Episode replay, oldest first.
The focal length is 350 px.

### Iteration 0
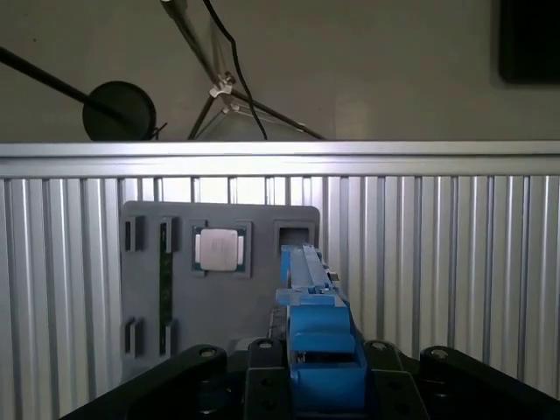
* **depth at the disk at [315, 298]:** 12.7cm

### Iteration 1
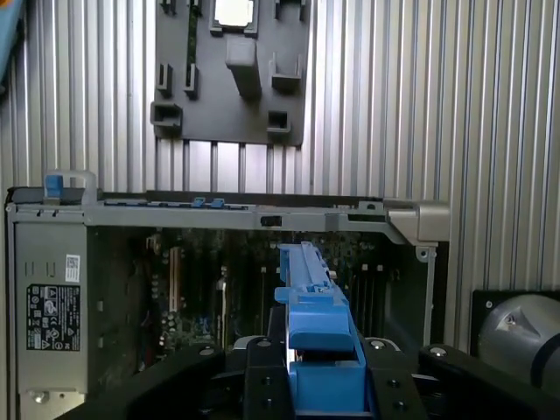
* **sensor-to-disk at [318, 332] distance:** 10.9cm

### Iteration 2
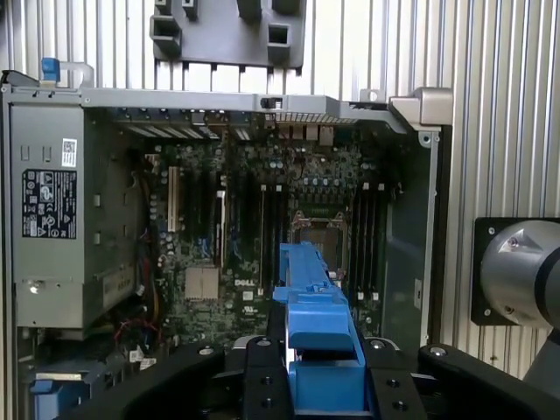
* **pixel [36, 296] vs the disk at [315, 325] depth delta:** 22.3cm
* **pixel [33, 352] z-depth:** 35.0cm
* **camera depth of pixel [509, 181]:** 49.7cm

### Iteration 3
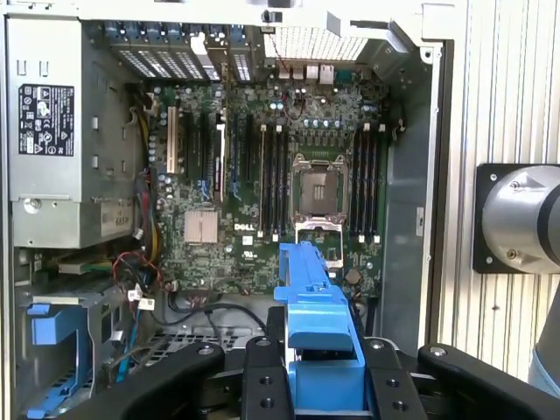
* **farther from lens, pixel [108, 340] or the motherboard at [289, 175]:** the motherboard at [289, 175]

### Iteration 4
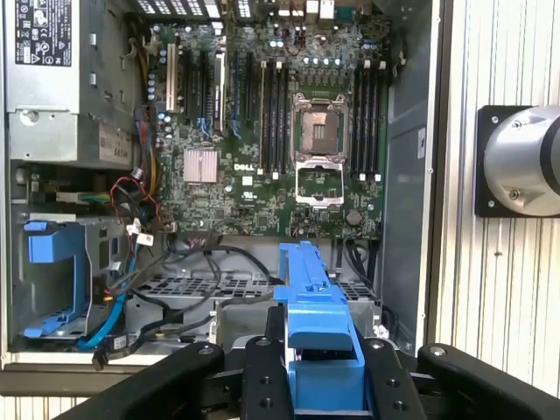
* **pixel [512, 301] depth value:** 51.8cm
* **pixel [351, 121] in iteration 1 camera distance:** 48.1cm
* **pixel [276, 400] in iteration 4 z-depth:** 8.4cm
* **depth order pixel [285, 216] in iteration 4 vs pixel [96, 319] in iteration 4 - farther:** pixel [285, 216] in iteration 4
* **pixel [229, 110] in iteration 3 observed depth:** 43.7cm
